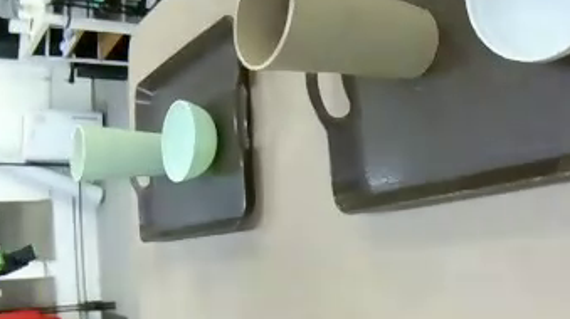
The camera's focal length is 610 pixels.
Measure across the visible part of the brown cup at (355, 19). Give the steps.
Physical span ≈ 17.1 cm
Edges: (236, 12), (436, 24)
Apparent span = √((436 − 236)² + (24 − 12)²) = 200 px
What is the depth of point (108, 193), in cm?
402.6
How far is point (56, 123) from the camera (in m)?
3.670
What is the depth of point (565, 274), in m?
0.432
